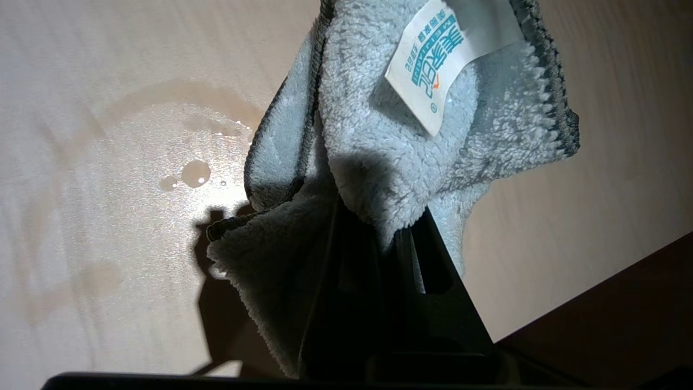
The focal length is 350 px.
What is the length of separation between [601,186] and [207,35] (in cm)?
33.3

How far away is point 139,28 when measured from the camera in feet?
0.658

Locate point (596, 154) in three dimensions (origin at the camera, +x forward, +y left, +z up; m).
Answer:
(0.305, -0.217, 0.040)

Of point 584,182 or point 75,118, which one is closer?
point 75,118

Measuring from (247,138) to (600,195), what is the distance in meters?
0.299

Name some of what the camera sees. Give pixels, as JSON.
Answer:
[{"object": "white tag", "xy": [433, 65]}]

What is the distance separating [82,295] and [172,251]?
0.160 feet

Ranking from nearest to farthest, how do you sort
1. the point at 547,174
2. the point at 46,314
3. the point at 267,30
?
the point at 46,314 → the point at 267,30 → the point at 547,174

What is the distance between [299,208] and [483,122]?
6.7 cm

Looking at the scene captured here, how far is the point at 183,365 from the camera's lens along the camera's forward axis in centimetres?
19.8

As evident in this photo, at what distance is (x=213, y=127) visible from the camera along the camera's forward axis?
8.26 inches

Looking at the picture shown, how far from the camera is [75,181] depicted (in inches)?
7.34

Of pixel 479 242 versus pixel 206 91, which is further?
pixel 479 242

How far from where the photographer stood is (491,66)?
0.114m

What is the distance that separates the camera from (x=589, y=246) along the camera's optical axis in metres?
0.302

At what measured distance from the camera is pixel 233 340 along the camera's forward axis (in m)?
0.207

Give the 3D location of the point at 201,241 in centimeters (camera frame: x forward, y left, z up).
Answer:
(20.4, 8.5, -2.4)

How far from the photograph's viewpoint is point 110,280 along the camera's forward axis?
0.189 m
